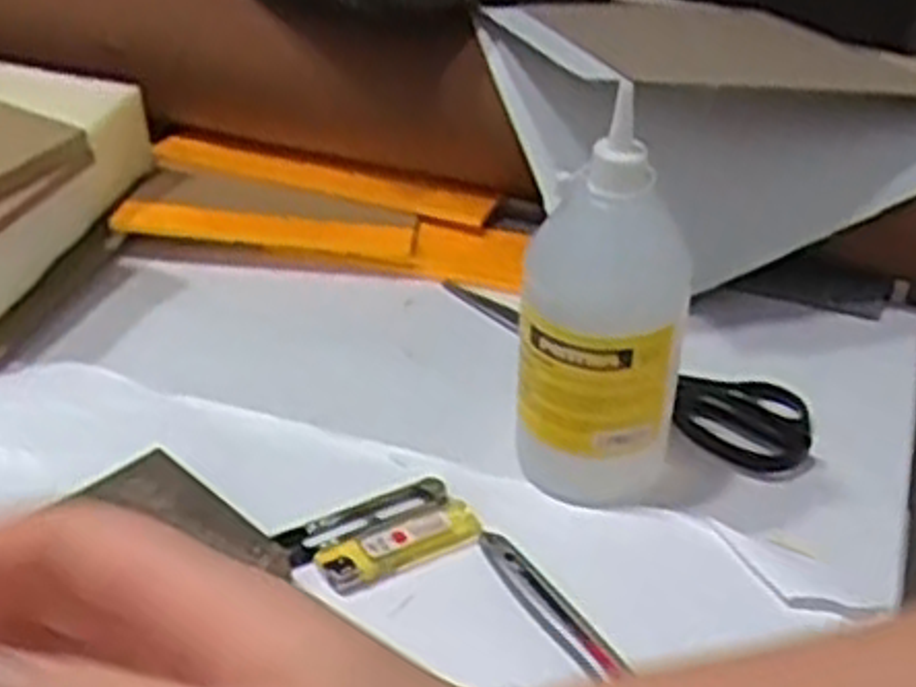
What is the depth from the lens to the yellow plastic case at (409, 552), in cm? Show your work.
Opposite edges: (321, 575), (477, 516)
Real size parallel to the image plane ≈ 7.8 cm
Size in pixels = sqrt((477 - 321)^2 + (575 - 516)^2) = 167 px
Focal length ≈ 1190 px
Distance = focal length * real size / size in pixels = 1190 * 7.8 / 167 = 55.6 cm
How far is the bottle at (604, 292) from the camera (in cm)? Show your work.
Opposite edges: (622, 79), (604, 506)
Real size parallel to the image plane ≈ 20.2 cm
Size in pixels = sqrt((622 - 604)^2 + (506 - 79)^2) = 427 px
Distance = focal length * real size / size in pixels = 1190 * 20.2 / 427 = 56.3 cm
